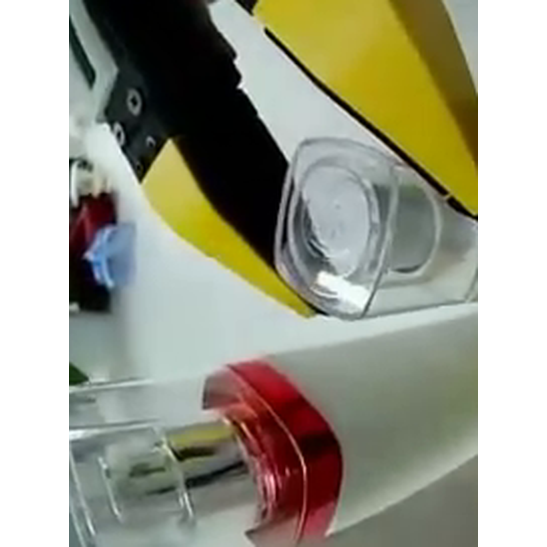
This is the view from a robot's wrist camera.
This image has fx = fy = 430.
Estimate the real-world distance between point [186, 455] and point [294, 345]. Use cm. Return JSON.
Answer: {"answer_cm": 22.2}
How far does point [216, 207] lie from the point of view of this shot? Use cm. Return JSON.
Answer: {"answer_cm": 8.1}
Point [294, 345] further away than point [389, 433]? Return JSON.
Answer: {"answer": true}
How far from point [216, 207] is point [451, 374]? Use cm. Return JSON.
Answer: {"answer_cm": 6.8}
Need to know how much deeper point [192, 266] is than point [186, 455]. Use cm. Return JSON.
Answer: {"answer_cm": 37.8}
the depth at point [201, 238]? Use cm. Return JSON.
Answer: {"answer_cm": 8.9}
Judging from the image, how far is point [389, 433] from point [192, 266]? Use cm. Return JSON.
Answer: {"answer_cm": 39.0}
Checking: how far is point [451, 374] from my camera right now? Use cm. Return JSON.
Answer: {"answer_cm": 9.7}
